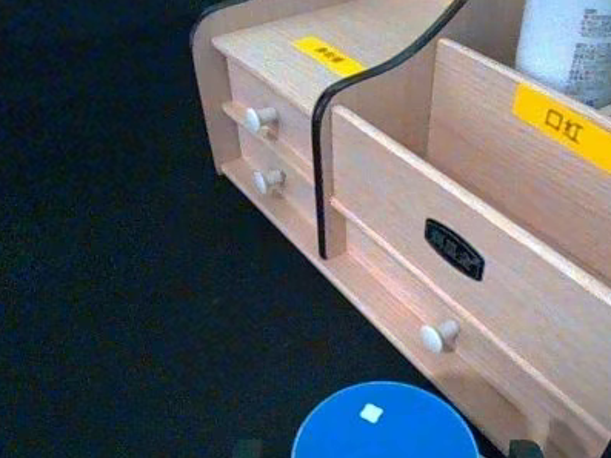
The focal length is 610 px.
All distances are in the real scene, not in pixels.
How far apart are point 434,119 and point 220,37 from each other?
0.405 feet

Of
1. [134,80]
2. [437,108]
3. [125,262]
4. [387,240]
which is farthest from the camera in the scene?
[134,80]

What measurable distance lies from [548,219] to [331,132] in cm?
9.8

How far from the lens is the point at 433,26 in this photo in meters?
0.265

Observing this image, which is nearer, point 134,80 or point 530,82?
point 530,82

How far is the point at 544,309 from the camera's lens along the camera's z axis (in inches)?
7.20

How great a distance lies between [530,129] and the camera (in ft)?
0.774

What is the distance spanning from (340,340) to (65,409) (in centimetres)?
12.0

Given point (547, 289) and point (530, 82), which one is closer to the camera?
point (547, 289)

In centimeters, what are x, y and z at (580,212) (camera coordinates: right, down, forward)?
(10.7, -0.6, 22.8)

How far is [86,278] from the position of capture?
1.041 ft

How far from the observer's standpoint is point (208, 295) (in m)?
0.303

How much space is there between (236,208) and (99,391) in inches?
5.22

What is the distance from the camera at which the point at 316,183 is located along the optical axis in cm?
27.6

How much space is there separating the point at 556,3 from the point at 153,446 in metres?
0.230

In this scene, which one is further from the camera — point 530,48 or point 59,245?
point 59,245

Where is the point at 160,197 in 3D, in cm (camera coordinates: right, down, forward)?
(-8.5, -1.8, 36.8)

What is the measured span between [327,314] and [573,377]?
129 mm

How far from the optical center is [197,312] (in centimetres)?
29.4

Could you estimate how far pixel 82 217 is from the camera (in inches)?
14.07

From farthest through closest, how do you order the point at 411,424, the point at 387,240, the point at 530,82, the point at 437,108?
the point at 437,108
the point at 387,240
the point at 530,82
the point at 411,424

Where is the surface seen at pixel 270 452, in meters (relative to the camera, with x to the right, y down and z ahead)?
(-0.014, 0.088, 0.234)

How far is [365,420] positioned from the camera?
174 millimetres
